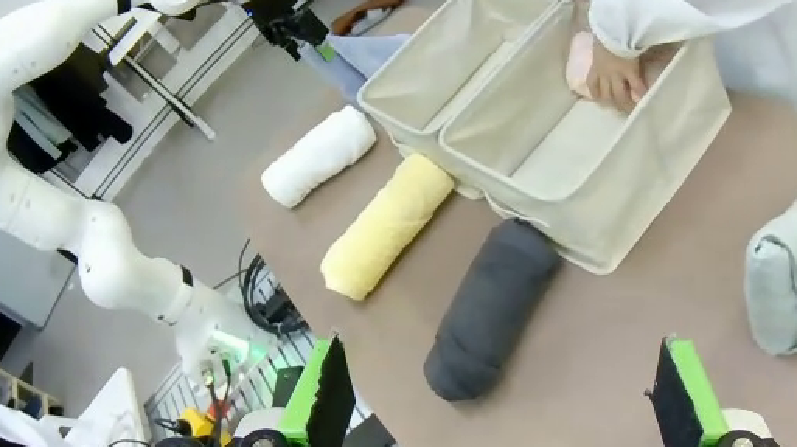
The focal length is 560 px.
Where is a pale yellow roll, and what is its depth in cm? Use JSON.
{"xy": [403, 207], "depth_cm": 74.3}
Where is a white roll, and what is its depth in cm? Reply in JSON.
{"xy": [341, 138], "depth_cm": 92.3}
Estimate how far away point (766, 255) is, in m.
0.337
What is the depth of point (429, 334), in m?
0.680
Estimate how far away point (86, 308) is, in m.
3.168
